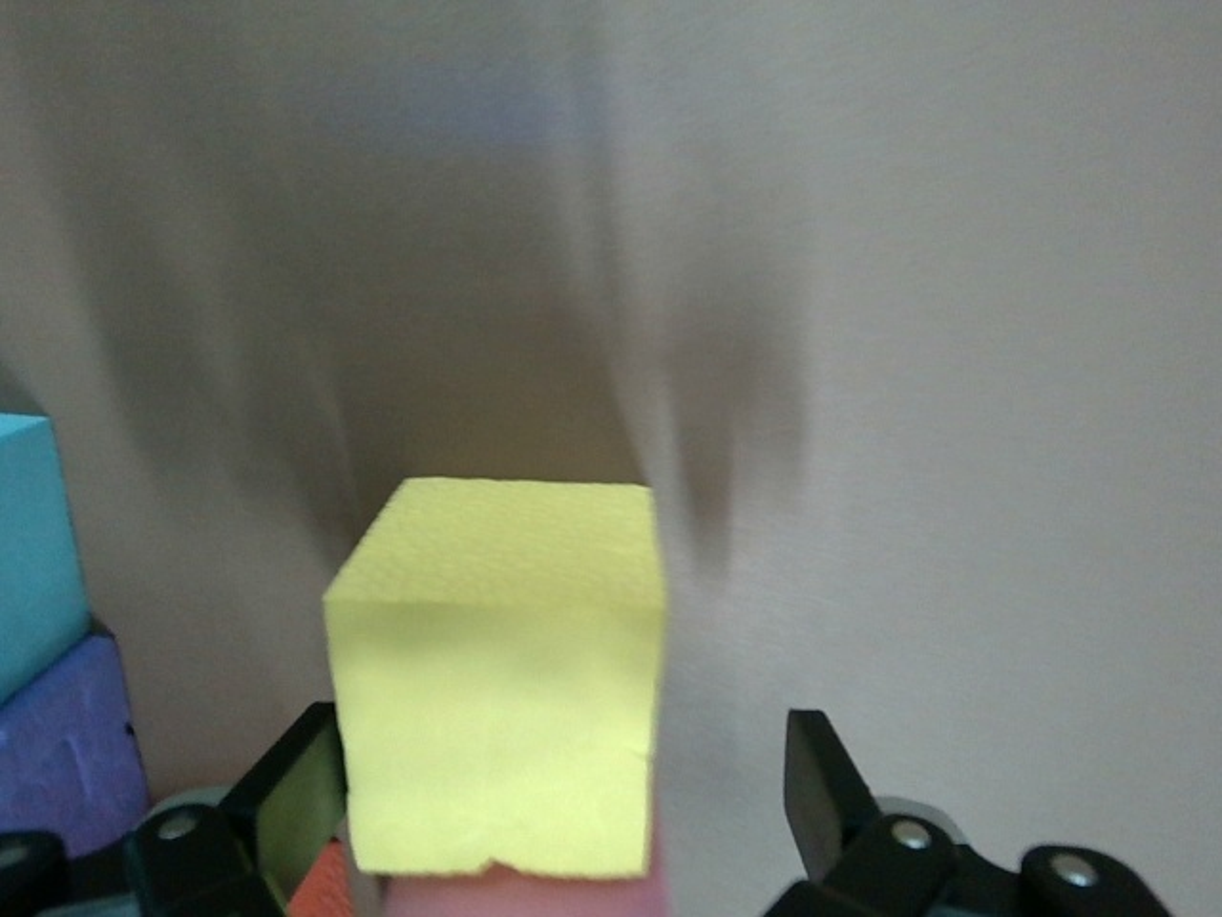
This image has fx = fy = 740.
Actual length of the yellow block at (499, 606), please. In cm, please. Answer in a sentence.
The longest side of the yellow block at (499, 606) is approximately 7.9 cm.
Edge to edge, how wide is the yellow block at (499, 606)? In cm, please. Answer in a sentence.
To grasp the yellow block at (499, 606), the gripper must open about 5.6 cm.
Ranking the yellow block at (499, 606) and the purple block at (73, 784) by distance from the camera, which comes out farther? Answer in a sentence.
Of the yellow block at (499, 606) and the purple block at (73, 784), the more remote from the camera is the purple block.
